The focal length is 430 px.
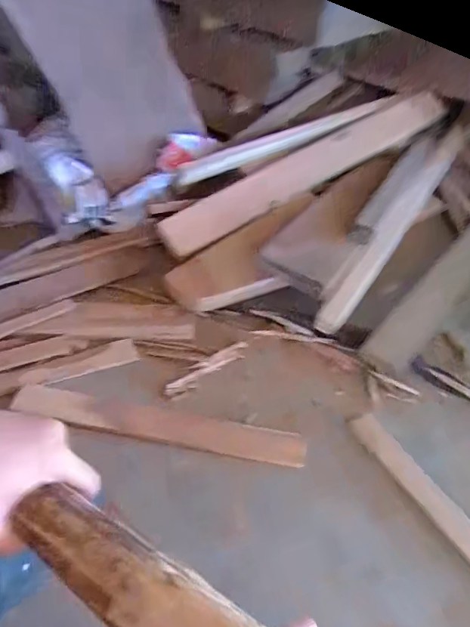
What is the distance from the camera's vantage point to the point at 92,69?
0.804 metres

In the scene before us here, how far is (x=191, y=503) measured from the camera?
568 millimetres

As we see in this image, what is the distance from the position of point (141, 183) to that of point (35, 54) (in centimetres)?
37.1

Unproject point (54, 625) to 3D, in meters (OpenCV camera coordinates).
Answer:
(-0.190, 0.327, 0.450)

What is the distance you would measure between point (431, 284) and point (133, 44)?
65.0 centimetres

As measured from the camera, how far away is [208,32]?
78.8cm

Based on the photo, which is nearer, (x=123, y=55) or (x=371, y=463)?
(x=371, y=463)

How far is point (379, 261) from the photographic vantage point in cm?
76.6

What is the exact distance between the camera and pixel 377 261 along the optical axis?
0.762 meters

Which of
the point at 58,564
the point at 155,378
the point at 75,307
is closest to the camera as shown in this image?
the point at 58,564

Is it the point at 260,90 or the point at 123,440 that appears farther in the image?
the point at 260,90

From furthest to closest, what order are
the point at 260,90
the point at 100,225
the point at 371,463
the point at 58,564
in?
the point at 260,90 > the point at 100,225 > the point at 371,463 > the point at 58,564

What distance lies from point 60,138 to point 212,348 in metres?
0.522

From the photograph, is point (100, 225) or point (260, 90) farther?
point (260, 90)

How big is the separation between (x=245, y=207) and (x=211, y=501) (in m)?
0.518

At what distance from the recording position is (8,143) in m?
0.772

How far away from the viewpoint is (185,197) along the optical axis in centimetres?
82.7

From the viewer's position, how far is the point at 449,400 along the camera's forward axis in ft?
2.135

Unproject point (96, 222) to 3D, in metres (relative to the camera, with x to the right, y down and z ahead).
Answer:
(-0.266, -0.175, 0.826)

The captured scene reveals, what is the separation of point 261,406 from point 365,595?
0.261 metres

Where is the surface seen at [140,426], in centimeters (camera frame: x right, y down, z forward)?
(-13.4, 16.0, 61.1)

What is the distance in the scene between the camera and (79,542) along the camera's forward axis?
0.276m

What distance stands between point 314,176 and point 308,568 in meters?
0.686
